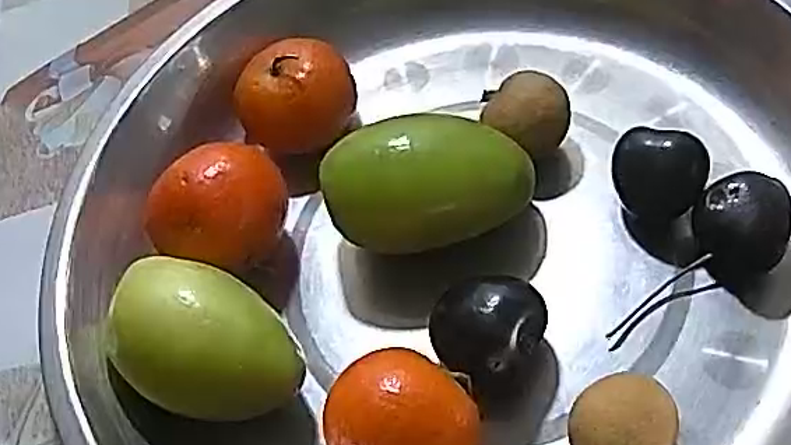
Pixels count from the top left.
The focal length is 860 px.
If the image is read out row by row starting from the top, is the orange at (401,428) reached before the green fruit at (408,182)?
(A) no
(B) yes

A

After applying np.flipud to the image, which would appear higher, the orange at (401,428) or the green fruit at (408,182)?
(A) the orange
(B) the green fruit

A

